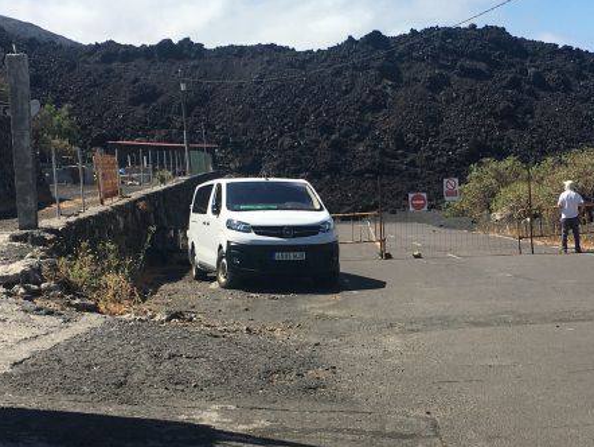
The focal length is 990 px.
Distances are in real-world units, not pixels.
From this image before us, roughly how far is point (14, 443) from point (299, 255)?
30.5ft

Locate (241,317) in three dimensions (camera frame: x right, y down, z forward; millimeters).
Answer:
(-674, 1138, 12095)

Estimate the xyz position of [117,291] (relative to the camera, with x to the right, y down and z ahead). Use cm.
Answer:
(-229, 87, 1283)

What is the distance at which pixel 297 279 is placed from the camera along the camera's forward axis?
16.4 metres

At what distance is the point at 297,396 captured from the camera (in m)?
7.48

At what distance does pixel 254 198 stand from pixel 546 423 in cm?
989

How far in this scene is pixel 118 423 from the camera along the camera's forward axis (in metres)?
6.22

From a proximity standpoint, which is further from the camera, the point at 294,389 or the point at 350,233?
the point at 350,233

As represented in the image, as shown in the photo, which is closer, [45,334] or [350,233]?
[45,334]

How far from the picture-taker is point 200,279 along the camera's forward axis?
16.7 m

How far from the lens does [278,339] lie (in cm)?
1019

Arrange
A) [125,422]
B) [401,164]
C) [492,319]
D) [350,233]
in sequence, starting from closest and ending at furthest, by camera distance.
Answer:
[125,422] → [492,319] → [350,233] → [401,164]

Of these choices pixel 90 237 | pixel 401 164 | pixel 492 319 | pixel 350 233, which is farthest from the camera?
pixel 401 164

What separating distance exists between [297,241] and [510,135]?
62623 millimetres

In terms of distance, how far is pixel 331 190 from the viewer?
204ft

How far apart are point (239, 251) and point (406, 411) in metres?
7.78

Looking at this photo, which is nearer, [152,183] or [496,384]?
[496,384]

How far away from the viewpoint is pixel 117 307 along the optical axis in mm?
11941

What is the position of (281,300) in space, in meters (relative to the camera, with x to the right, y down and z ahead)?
(-0.21, 1.07, 13.67)

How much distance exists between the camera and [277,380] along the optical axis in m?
7.97

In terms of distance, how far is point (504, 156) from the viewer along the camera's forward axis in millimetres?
70264

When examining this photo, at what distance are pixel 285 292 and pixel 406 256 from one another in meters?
8.50

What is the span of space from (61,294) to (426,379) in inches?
205
